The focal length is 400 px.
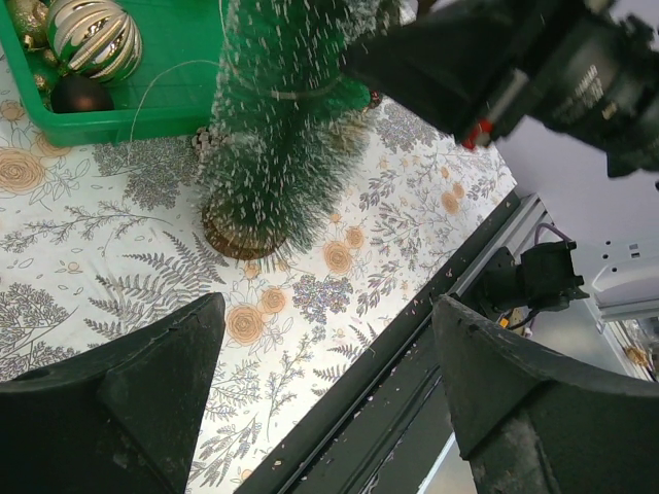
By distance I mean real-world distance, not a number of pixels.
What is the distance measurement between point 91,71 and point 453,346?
38.1cm

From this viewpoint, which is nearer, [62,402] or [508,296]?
[62,402]

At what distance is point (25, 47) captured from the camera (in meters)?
0.35

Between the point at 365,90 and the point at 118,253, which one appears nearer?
the point at 365,90

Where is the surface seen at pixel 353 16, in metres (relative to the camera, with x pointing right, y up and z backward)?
(0.013, 0.133, -0.226)

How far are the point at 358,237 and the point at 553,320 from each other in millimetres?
448

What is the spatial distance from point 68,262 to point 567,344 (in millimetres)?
788

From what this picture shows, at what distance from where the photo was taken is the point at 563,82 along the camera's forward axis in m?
0.20

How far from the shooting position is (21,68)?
0.983 feet

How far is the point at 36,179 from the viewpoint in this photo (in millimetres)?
338

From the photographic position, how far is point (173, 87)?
17.06 inches

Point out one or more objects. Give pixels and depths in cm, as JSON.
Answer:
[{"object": "dark ball", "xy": [80, 95], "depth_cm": 33.5}, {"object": "ribbed gold ball", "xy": [95, 36], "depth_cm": 33.4}, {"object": "tray", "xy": [154, 118], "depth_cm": 35.5}]

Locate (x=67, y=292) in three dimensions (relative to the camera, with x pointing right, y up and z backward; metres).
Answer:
(-0.217, -0.035, -0.328)

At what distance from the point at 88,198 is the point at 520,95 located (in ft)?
1.15

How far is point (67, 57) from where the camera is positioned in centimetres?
33.6

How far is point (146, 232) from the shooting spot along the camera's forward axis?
1.237 ft

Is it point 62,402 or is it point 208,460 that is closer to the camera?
point 62,402

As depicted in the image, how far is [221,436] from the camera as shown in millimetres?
363
